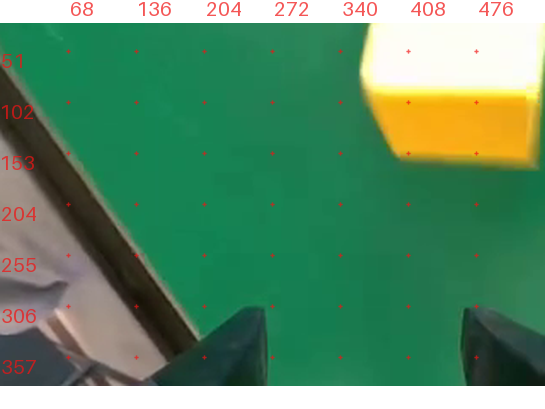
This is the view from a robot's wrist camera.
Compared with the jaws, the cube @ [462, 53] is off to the right.
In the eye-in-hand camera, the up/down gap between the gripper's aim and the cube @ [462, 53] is five centimetres up.
